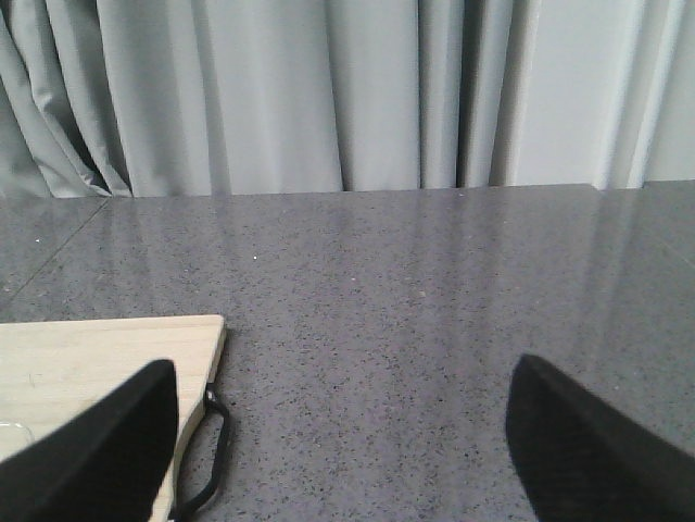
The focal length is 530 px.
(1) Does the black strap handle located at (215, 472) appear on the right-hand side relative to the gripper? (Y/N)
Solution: N
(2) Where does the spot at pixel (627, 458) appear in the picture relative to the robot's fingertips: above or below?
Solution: below
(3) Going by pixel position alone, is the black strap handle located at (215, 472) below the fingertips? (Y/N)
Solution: Y
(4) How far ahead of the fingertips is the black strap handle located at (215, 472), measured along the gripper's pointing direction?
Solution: 0.150 m
